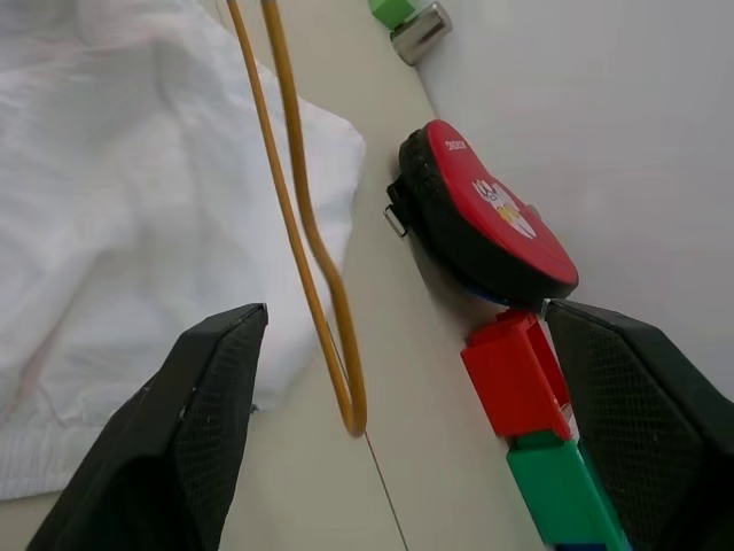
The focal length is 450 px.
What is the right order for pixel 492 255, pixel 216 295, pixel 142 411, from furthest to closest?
1. pixel 492 255
2. pixel 216 295
3. pixel 142 411

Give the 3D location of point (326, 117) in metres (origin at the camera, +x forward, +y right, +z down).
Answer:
(0.413, -0.030, -0.145)

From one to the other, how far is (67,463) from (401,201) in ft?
1.22

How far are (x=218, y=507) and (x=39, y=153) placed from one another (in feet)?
0.69

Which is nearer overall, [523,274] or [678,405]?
[678,405]

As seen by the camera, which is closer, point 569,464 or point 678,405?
point 678,405

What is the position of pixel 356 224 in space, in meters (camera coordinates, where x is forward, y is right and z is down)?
(0.422, -0.003, -0.049)

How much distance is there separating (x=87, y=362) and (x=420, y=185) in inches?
13.76

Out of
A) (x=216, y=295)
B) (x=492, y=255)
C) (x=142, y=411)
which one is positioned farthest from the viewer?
(x=492, y=255)

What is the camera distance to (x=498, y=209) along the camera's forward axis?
1.506 ft

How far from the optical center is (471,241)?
41.7cm

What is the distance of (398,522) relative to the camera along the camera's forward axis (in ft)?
1.06

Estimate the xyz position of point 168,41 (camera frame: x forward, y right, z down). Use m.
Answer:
(0.270, -0.115, -0.141)

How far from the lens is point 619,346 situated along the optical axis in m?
0.07

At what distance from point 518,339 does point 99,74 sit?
387 mm

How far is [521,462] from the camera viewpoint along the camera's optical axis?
463 millimetres

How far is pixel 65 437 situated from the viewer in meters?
0.18

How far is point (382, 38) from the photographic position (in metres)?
0.66

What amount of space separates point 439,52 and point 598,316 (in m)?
0.72

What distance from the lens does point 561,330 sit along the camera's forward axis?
98 mm

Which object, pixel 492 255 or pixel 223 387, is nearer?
pixel 223 387

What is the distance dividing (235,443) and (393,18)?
729mm

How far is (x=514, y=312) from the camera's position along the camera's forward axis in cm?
48.1
